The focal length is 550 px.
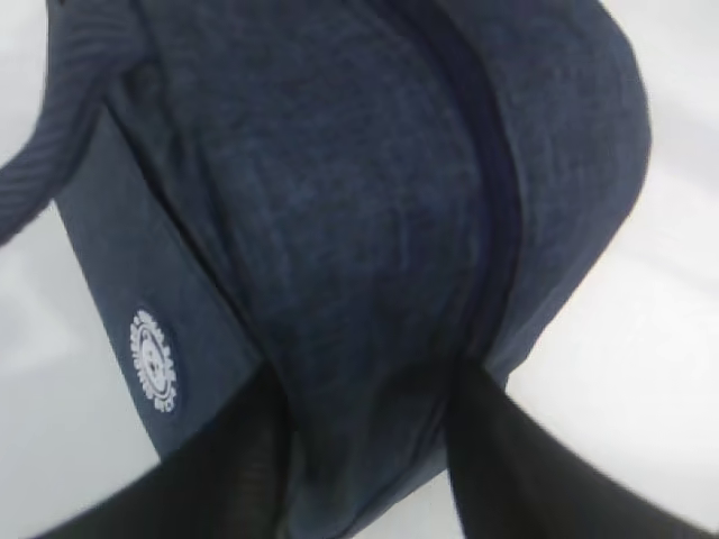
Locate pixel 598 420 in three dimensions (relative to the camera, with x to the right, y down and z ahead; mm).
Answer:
(112, 80, 263)

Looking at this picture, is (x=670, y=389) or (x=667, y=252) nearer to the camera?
(x=670, y=389)

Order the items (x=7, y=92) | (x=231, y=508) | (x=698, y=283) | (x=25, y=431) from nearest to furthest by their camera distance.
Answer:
(x=231, y=508)
(x=25, y=431)
(x=698, y=283)
(x=7, y=92)

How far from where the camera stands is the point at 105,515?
0.065m

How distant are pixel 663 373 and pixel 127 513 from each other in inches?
10.94

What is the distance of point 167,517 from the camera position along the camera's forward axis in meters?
0.065

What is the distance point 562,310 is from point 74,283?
255 mm

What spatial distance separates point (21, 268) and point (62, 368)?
2.52 inches

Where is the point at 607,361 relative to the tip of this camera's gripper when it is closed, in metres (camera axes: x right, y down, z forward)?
(0.121, 0.020, 0.159)

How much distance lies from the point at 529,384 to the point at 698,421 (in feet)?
0.262

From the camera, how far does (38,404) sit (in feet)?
0.836

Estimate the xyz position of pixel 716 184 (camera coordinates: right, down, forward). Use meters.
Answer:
(0.220, -0.041, 0.345)

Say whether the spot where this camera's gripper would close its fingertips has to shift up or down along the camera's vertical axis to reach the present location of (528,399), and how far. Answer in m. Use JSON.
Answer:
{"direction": "down", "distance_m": 0.036}

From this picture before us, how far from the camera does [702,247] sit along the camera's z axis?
0.319m

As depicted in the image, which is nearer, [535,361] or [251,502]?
[251,502]

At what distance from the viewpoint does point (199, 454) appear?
0.081m

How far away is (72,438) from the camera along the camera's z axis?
0.812ft

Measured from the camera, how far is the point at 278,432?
0.329ft

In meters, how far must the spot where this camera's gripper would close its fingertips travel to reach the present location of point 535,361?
0.180

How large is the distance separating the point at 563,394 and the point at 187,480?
23.3 cm

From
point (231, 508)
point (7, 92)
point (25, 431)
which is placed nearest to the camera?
point (231, 508)

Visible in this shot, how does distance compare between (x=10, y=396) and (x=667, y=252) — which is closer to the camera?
(x=10, y=396)

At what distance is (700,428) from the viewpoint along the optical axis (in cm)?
26.3

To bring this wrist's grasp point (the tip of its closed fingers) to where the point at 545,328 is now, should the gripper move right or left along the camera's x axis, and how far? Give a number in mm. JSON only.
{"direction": "right", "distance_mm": 92}

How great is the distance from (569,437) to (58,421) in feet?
0.764

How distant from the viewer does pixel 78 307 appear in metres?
0.281

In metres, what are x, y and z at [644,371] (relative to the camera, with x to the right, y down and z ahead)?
(0.141, 0.060, 0.277)
